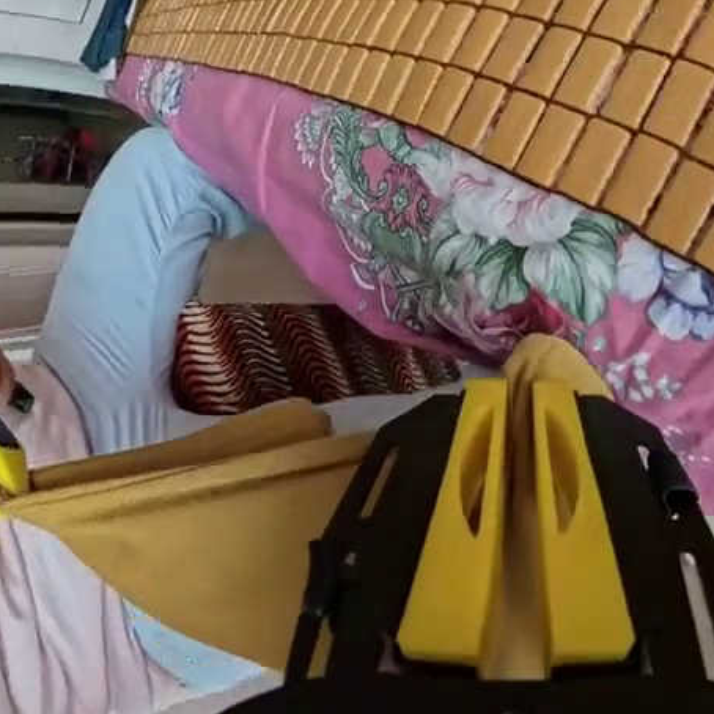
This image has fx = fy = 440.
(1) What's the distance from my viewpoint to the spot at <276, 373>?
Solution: Close to 0.528 m.
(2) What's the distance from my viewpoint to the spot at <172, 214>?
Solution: Close to 0.573 m.
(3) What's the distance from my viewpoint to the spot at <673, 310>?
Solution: Close to 0.146 m.
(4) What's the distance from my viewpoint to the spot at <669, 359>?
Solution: Close to 0.148 m.
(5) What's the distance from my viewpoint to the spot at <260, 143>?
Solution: Close to 0.352 m.
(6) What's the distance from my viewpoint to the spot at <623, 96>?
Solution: Close to 0.149 m.
